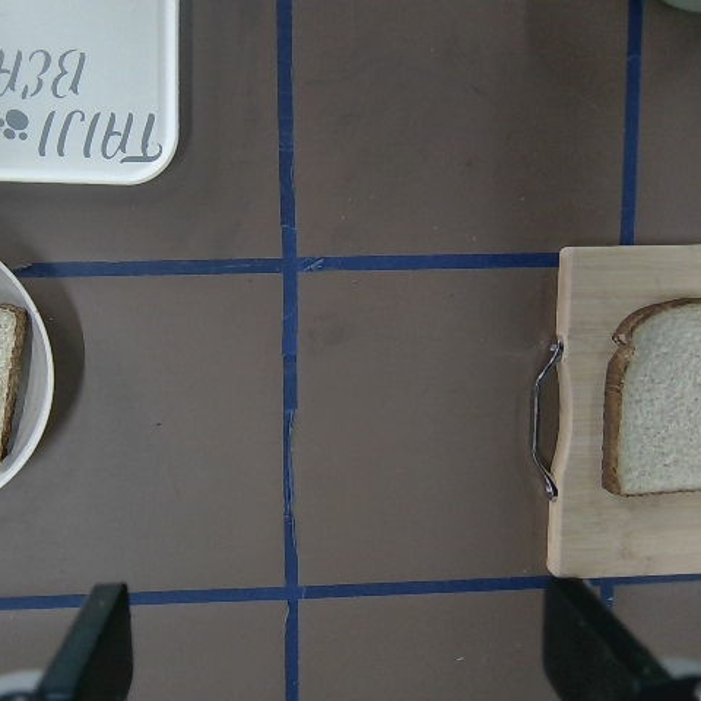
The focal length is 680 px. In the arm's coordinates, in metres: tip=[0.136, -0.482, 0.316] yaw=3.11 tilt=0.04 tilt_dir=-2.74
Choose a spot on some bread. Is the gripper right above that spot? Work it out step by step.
Bread: pixel (676, 371)
Spot straight below the gripper: (282, 399)
Error right in the picture ~ 0.270 m
Error up in the picture ~ 0.018 m
Picture right, in the arm's axes = (cos(yaw), sin(yaw)) = (cos(3.11), sin(3.11)) = (-1.000, 0.032)
Picture up, in the arm's axes = (-sin(yaw), cos(yaw)) = (-0.032, -1.000)
Move = error right * picture right + error up * picture up = 0.270 * (-1.000, 0.032) + 0.018 * (-0.032, -1.000) = (-0.271, -0.009) m
New position = tip + move = (0.136, -0.482) + (-0.271, -0.009) = (-0.135, -0.491) m
Distance to move = sqrt((-0.271)**2 + (-0.009)**2) = 0.271 m
Lined up (within 0.02 m)? 0.271 >= 0.02, so no
